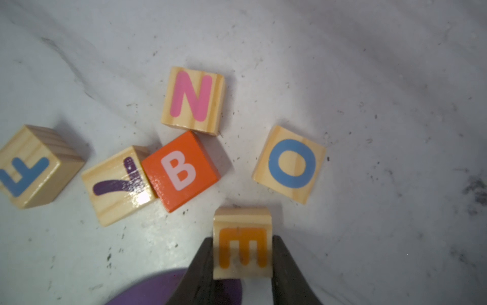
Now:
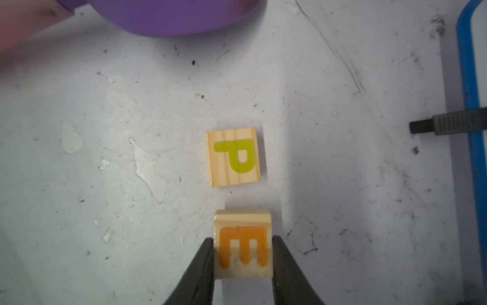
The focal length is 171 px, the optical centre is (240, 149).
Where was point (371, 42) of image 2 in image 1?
[394, 263]
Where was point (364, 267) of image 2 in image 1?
out of view
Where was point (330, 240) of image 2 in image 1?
out of view
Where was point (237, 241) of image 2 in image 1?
moved
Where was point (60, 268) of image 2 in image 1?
out of view
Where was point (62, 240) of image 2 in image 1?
out of view
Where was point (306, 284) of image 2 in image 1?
on the gripper
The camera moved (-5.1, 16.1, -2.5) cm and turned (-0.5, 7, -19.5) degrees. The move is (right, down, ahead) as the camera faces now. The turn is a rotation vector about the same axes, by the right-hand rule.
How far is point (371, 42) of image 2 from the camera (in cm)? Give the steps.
In image 1: (394, 263)
Lens distortion: small, but non-square pixels can throw off triangulation
Depth by eye ≈ 13.2 cm
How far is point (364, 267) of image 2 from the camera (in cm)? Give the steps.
In image 1: out of view, so can't triangulate
Depth by eye ≈ 12.3 cm
